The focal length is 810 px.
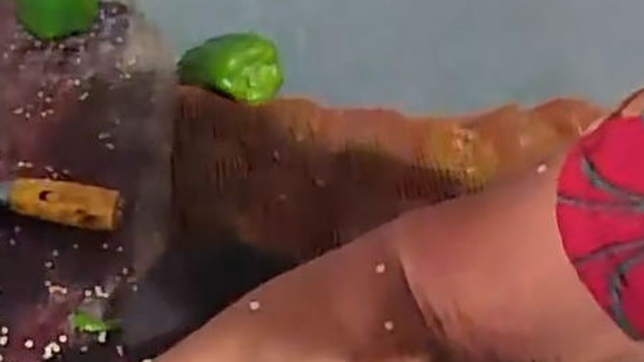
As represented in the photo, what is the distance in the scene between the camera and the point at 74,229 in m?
0.571

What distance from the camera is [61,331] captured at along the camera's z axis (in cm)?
51.9

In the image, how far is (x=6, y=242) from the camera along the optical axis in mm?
556

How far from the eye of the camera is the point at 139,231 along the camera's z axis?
1.957 ft

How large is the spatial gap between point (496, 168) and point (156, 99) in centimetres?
33.2

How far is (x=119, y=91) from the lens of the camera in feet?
2.348

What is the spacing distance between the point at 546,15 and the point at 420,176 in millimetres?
191

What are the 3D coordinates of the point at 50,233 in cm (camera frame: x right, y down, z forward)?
(-19.6, 3.9, 56.5)

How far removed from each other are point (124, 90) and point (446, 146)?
0.312 meters

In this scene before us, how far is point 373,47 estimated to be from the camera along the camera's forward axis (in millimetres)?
739

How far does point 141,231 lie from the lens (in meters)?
0.597

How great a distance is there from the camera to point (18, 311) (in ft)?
1.721

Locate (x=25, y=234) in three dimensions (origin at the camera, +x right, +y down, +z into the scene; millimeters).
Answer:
(-213, 40, 560)

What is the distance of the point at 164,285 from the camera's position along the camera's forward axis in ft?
1.849

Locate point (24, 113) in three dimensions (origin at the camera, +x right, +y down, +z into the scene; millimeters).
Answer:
(-260, -59, 678)
